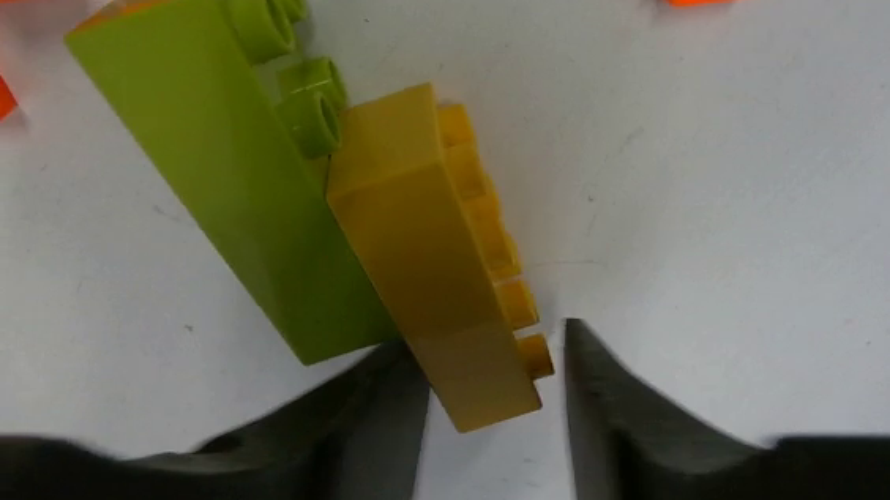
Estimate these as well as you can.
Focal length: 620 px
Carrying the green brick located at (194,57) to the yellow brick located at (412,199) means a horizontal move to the right in the frame.
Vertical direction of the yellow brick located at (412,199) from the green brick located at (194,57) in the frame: down
